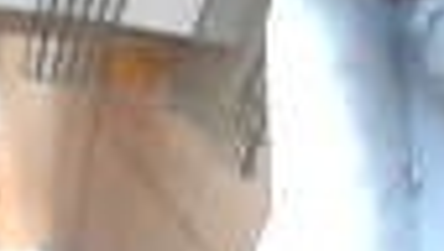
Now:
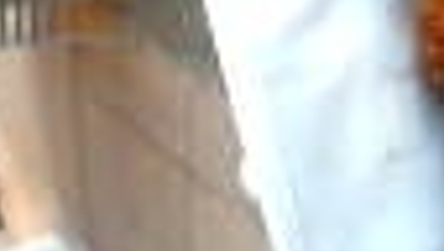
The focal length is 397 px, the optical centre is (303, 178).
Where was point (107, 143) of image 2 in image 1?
[114, 182]
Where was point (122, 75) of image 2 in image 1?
[145, 125]
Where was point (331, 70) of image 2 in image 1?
[335, 247]
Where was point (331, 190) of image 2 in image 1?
out of view
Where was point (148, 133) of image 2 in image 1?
[157, 183]
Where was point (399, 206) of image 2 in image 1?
out of view
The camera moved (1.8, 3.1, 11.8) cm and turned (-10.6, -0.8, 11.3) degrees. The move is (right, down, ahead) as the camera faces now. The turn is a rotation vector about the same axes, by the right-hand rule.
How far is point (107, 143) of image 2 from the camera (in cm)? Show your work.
Same point in image 1: (114, 182)
Lens distortion: too large to triangulate
Estimated depth ~ 237.0 cm
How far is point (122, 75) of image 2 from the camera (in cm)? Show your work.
Same point in image 1: (145, 125)
Lens distortion: too large to triangulate
Estimated depth ~ 199.6 cm
